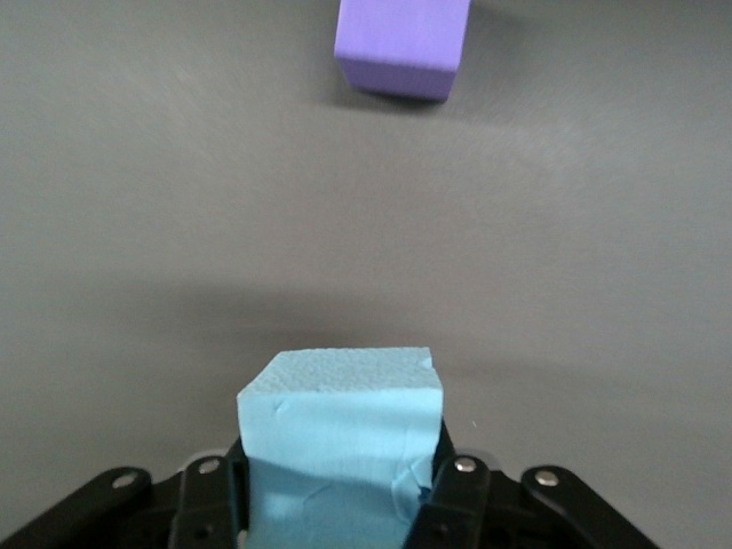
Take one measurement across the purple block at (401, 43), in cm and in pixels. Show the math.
Actual size ≈ 6.2 cm
Edge pixels: (336, 35), (461, 51)
Size in the image = √((461 − 336)² + (51 − 35)²) = 126 px
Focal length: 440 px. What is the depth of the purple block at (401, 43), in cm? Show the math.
Distance = focal length × actual size / size in the image = 440 × 6.2 / 126 = 21.7 cm
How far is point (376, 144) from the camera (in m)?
0.278
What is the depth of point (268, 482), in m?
0.124
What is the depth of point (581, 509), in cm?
9.6
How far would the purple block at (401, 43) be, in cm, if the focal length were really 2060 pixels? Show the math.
Distance = focal length × actual size / size in the image = 2060 × 6.2 / 126 = 101.4 cm
